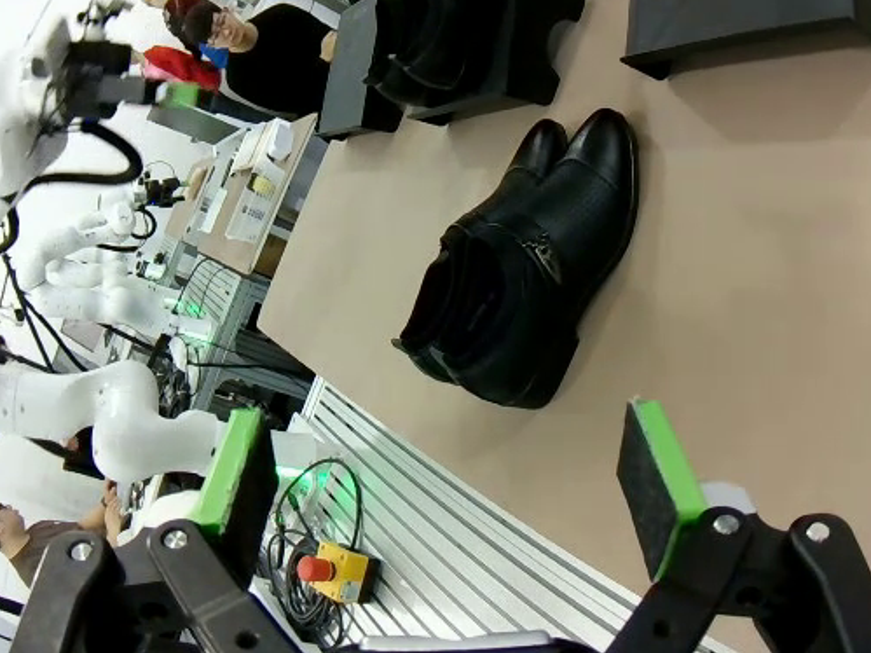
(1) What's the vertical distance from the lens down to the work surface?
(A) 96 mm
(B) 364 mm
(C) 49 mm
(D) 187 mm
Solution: B
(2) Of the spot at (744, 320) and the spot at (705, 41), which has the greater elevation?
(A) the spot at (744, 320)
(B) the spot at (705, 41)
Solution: B
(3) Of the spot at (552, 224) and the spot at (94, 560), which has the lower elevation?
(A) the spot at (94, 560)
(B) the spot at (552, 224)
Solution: B
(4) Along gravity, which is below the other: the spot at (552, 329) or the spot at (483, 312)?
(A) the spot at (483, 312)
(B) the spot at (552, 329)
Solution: B
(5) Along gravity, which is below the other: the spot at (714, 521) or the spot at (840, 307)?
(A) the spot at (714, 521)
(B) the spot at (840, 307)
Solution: B
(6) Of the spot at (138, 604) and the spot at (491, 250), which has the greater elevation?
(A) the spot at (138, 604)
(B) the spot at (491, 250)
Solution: A
